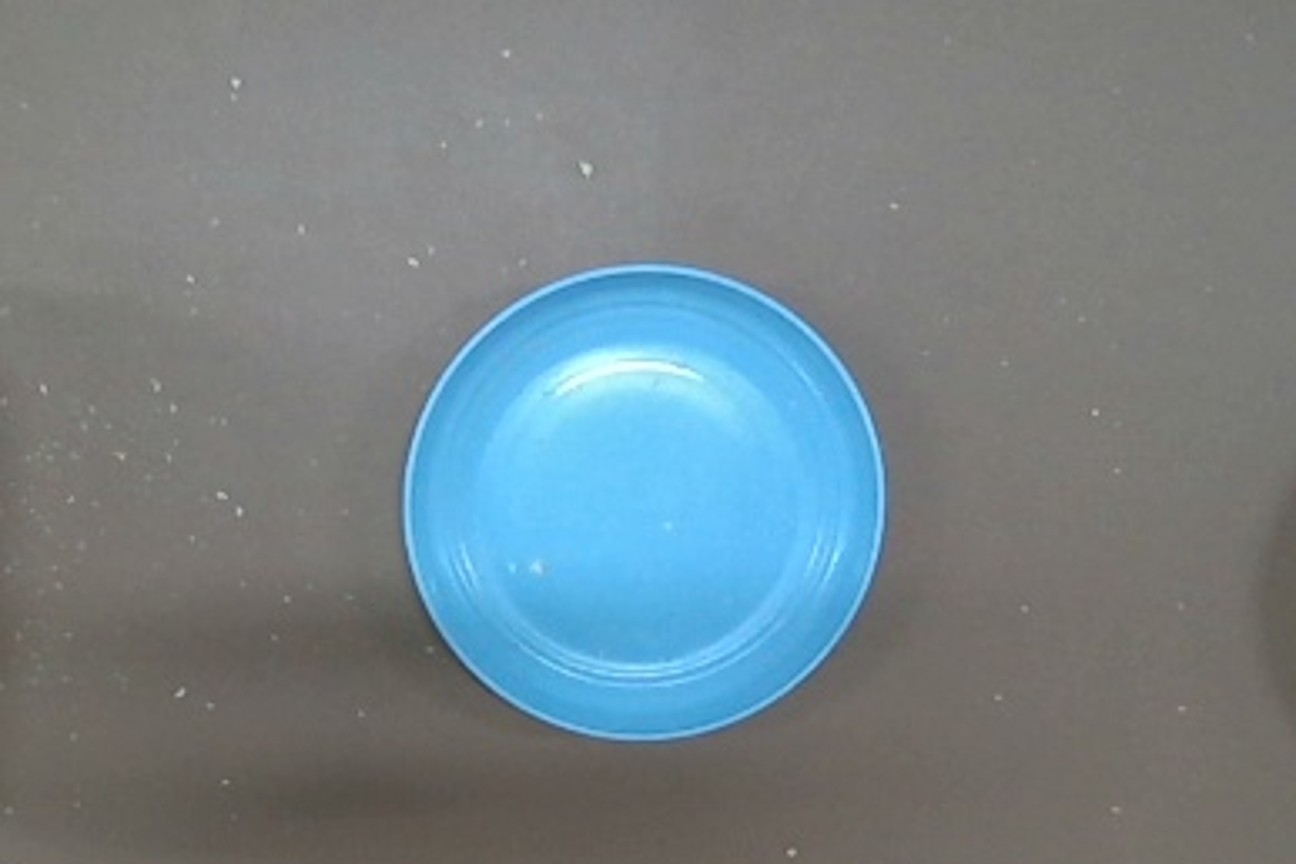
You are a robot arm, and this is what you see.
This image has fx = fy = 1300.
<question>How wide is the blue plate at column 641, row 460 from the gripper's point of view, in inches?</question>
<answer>7.8 in</answer>
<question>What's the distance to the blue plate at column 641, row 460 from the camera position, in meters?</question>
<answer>0.551 m</answer>
